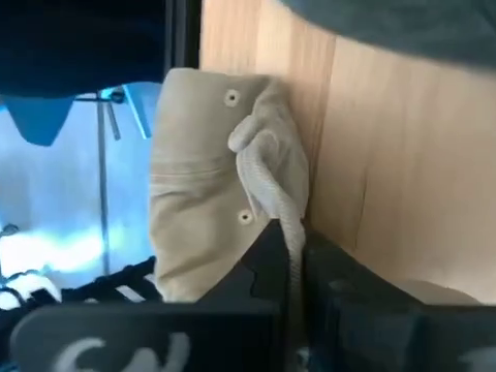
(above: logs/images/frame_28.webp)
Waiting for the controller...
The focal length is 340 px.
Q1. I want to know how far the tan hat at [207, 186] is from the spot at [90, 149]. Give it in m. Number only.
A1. 1.828

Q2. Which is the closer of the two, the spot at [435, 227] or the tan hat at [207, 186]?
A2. spot at [435, 227]

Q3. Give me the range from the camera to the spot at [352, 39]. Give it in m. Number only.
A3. 0.150

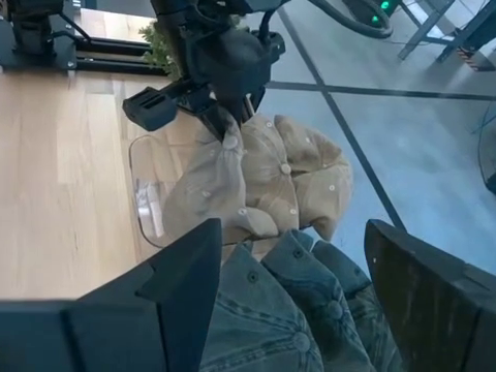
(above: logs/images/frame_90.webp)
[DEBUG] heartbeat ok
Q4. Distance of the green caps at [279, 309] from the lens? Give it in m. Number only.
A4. 0.303

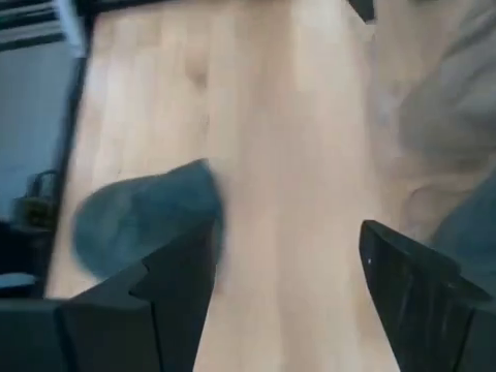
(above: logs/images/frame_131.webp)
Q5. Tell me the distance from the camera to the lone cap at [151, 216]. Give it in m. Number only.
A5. 0.448

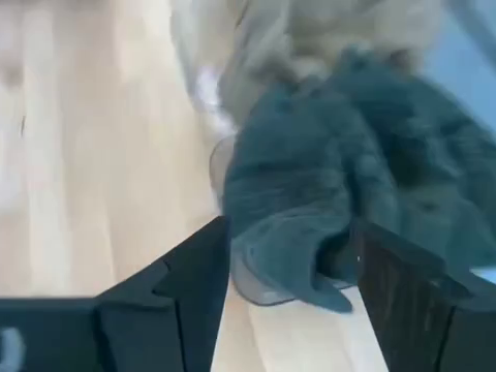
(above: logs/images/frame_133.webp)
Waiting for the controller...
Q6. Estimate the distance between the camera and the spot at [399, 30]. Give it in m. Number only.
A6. 0.356

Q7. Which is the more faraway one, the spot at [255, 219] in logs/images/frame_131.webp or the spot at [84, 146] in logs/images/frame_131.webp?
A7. spot at [84, 146] in logs/images/frame_131.webp

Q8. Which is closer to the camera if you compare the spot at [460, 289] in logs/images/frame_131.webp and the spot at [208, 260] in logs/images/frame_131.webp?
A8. spot at [460, 289] in logs/images/frame_131.webp

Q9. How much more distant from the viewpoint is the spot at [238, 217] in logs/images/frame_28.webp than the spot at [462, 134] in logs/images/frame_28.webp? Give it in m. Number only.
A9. 0.033

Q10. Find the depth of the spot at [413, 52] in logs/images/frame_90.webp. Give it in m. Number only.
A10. 3.353

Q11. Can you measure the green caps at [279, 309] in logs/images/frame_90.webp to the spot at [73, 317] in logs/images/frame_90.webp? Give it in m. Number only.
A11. 0.287

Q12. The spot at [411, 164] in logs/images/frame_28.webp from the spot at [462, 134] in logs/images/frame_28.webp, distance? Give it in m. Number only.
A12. 0.023

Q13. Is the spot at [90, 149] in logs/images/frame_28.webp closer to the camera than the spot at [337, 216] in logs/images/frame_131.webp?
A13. nope

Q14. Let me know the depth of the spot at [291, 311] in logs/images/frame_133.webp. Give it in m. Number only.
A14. 0.381

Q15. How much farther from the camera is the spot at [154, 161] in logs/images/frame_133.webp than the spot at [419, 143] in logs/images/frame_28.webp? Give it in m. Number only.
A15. 0.315

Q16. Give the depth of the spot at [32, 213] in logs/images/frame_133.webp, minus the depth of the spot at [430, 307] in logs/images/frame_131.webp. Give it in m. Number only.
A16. 0.361

